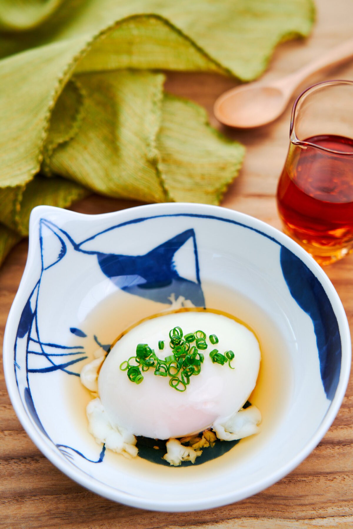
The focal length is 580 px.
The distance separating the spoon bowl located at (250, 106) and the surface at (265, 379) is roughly 14.1 cm.
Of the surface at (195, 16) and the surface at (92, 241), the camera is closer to the surface at (92, 241).
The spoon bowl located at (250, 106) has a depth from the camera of 28.3 cm.
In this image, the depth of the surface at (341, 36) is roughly 31.6 cm.
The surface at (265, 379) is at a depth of 20.8 cm.
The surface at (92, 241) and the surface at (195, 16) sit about 15.3 cm from each other.
